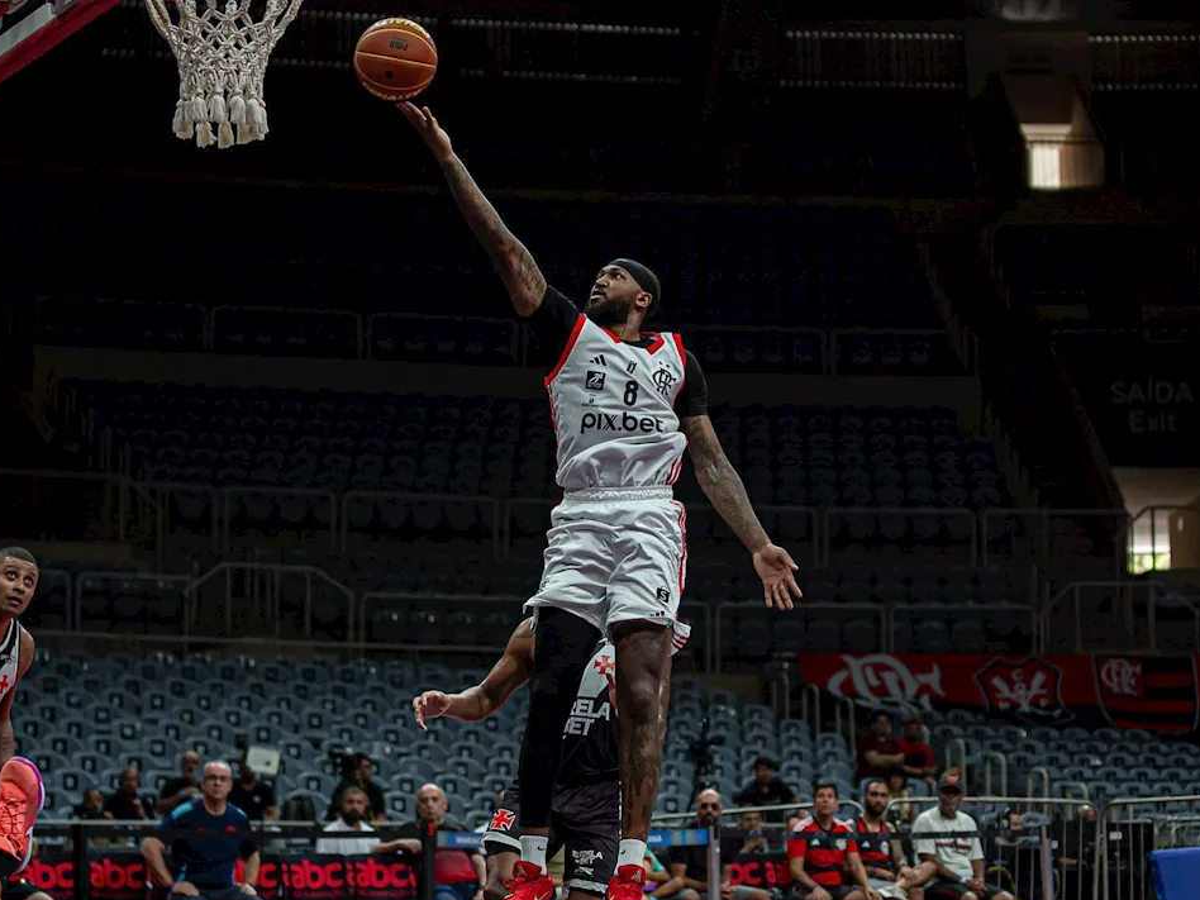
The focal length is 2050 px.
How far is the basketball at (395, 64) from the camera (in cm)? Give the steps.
Endpoints: (353, 59), (437, 59)
True span ~ 25.2 cm
Apparent span = 437 - 353 = 84 px
Depth = focal length * true span / apparent span = 2050 * 25.2 / 84 = 615.0 cm
